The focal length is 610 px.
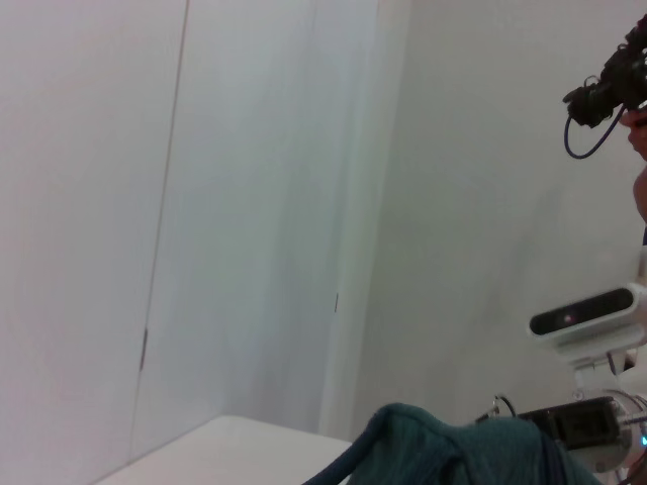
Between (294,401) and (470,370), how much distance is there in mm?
702

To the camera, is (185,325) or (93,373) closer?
(93,373)

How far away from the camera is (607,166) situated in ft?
5.453

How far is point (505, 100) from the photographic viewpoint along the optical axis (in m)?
1.730

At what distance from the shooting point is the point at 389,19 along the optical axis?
151.6cm

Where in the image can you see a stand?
(586,308)

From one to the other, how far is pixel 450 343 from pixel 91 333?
1.325 metres

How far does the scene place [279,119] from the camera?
93.8 cm

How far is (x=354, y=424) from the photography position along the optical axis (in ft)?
5.942

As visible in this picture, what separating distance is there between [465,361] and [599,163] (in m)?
0.649

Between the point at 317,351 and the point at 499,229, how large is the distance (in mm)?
698

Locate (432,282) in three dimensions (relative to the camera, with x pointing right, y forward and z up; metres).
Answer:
(0.330, 1.770, -0.106)

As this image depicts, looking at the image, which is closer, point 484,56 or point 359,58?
point 359,58

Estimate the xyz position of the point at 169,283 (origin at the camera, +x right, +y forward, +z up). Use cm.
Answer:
(-16.9, 70.3, -4.3)

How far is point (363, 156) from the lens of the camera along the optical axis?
1.471 meters

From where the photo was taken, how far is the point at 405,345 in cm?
178.5

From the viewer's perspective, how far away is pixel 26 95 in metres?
0.469
